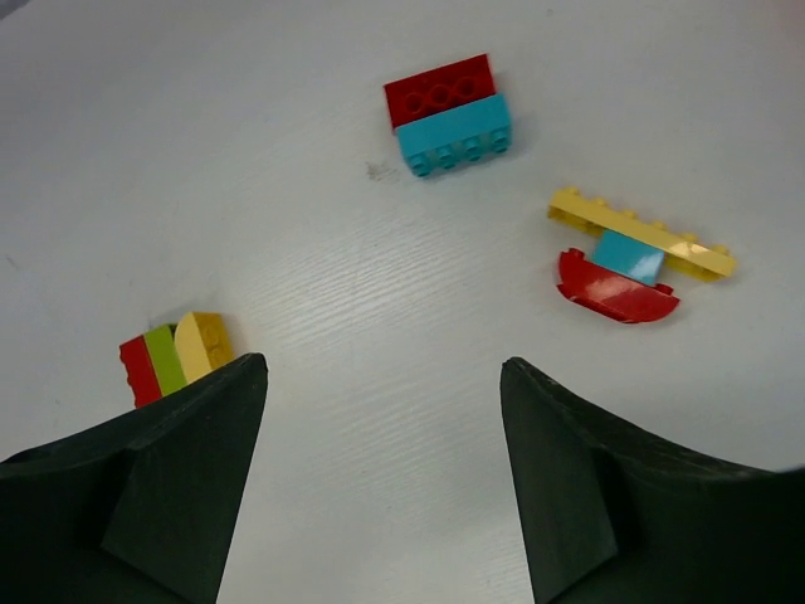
If I pad the canvas so the yellow strip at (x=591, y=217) ends up centred, which side needs the extra padding, left or right?
Options: right | left
right
If the photo were mistakenly rotated 180 degrees and then flipped top-to-bottom, which side of centre would the yellow strip be on, right or left?
Options: left | right
left
Looking at the front of a transparency of this image, is the small red plastic brick at (x=448, y=87) on the left or right of the lime green brick at (x=160, y=346)?
Options: right | left
right
Is nudging the lime green brick at (x=160, y=346) to the right in the camera frame the way to close the gap between it and the gripper?
Options: yes | no
yes
